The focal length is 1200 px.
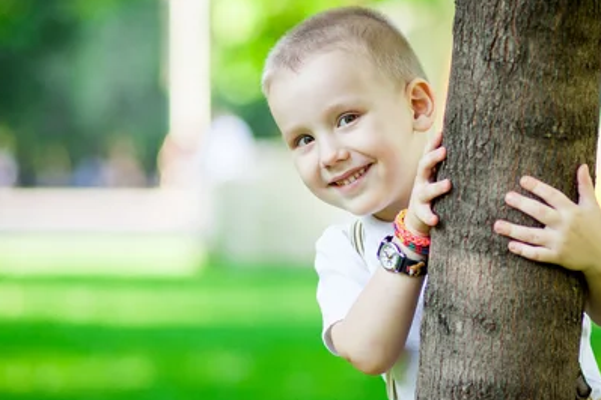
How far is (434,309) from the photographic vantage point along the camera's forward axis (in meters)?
2.43

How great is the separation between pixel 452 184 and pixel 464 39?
0.29 m

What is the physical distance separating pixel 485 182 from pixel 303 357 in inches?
288

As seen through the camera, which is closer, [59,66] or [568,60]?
[568,60]

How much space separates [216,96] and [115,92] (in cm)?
464

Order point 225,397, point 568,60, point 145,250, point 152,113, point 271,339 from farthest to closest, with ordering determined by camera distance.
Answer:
point 152,113 → point 145,250 → point 271,339 → point 225,397 → point 568,60

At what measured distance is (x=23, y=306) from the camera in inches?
504

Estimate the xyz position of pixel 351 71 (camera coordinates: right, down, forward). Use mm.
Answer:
(112, -282, 2623)

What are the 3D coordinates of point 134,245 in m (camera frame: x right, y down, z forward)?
(-3.12, 0.87, 22.50)

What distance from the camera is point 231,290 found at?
14.1 m

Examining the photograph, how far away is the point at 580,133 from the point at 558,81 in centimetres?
11

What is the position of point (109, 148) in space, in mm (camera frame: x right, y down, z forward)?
(-9327, -2533, 58114)

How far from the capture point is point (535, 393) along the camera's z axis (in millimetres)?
2342

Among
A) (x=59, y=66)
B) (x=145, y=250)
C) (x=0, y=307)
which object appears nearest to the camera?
(x=0, y=307)

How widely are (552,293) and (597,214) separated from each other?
176 mm

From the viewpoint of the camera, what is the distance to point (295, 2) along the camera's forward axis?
55.8 ft

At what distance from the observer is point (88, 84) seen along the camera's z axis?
5171 centimetres

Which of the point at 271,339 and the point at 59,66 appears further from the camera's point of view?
the point at 59,66

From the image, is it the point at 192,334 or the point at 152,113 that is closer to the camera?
the point at 192,334

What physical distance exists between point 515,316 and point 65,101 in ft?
149

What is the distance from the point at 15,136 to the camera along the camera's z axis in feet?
169

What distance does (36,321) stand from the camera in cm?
1155

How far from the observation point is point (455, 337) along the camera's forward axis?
239 centimetres
